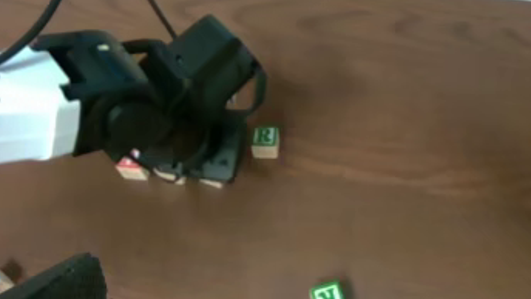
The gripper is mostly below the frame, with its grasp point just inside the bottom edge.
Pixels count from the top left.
remaining TCP advance to the block at pixel <326, 293> in cm?

31.0

how much do we translate the arm in the plane at right angles to the fingers to target the block at pixel <326, 293>
Use cm. Count right and down as positive.

-1.7, 31.0

